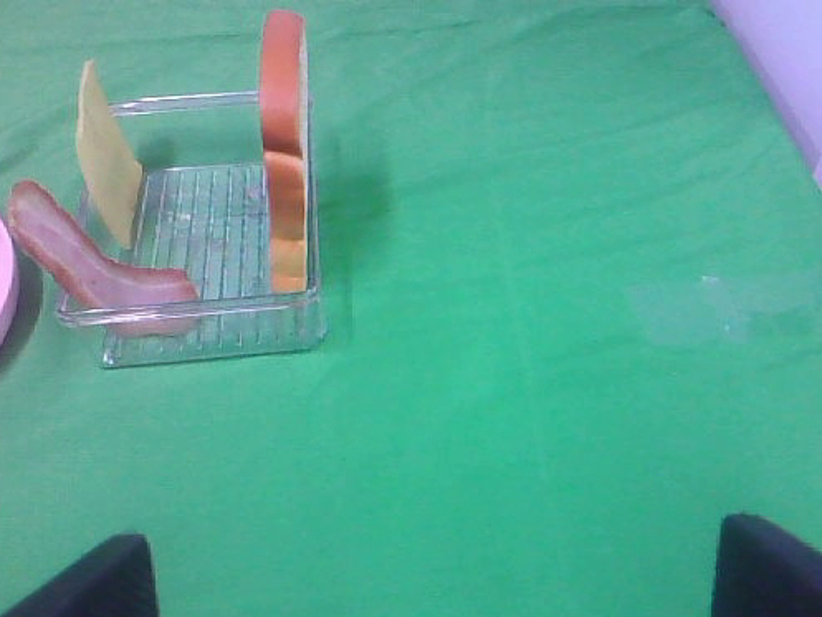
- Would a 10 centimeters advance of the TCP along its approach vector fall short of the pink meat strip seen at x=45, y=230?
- yes
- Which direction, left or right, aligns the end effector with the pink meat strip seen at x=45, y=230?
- Left, that's it.
